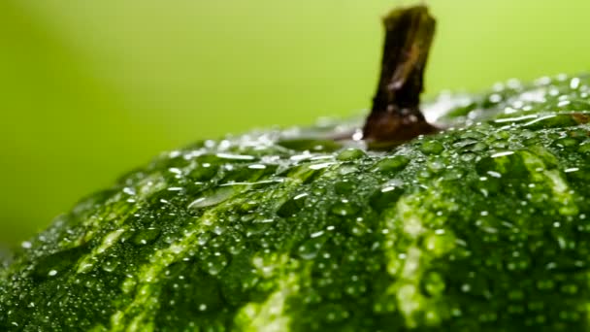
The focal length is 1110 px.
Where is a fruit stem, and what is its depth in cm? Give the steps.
Position in the image: (402, 78)
Edges: (390, 143), (414, 6)
Apparent size = sqrt((414 - 390)^2 + (143 - 6)^2) = 139 px
Physical size ≈ 2.3 cm
Depth = focal length * physical size / apparent size = 1110 * 2.3 / 139 = 18.4 cm
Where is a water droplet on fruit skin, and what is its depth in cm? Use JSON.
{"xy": [392, 164], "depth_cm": 14.5}
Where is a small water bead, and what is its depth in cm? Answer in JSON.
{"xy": [215, 196], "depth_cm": 15.2}
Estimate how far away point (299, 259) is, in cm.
13.4
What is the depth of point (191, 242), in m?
0.143
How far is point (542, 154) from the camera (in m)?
0.140
